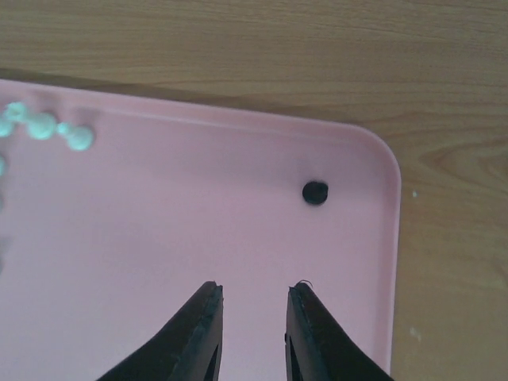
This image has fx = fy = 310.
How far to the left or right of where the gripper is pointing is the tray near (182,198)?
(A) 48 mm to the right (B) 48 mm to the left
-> B
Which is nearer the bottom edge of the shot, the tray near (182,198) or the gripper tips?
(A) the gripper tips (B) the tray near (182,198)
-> A
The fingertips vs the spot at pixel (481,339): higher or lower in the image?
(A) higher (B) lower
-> A
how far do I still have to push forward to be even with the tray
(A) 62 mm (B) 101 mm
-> B
